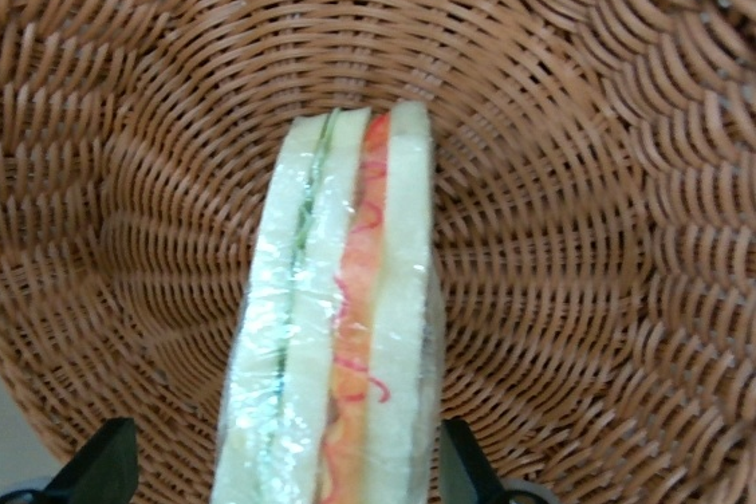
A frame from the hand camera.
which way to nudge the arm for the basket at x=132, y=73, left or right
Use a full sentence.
From the hand's current position, the basket at x=132, y=73 is to the left.
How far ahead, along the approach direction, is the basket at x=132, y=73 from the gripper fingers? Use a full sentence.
The basket at x=132, y=73 lies ahead of the gripper tips, along the gripper axis, by 0.056 m.
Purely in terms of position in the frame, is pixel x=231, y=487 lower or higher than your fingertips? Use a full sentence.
Pixel x=231, y=487 is lower in the frame.
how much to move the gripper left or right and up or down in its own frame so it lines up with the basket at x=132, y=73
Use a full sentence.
The sideways and vertical offset from the gripper's axis to the basket at x=132, y=73 is 0.064 m to the left and 0.117 m up.
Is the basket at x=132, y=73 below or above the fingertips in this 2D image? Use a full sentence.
The basket at x=132, y=73 appears above the fingertips in the 2D image.
